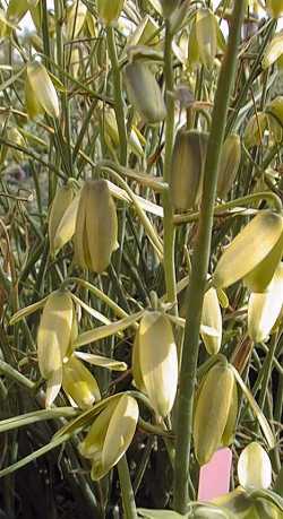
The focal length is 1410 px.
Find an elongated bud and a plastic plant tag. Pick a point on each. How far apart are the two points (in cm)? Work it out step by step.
Elongated bud: pixel (156, 361), depth ~ 61.1 cm
Plastic plant tag: pixel (215, 476), depth ~ 69.6 cm
Gap in the image plane ~ 7.0 cm
Depth gap = 69.6 - 61.1 = 8.5 cm
Total distance = sqrt(gap in the image plane**2 + depth gap**2) = sqrt(7.0**2 + 8.5**2) = 11.0 cm
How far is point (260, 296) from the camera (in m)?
0.64
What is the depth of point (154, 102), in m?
0.59
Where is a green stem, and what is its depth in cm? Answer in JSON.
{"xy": [166, 170], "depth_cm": 62.6}
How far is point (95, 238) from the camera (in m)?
0.63
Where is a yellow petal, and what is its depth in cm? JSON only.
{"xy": [255, 468], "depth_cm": 68.2}
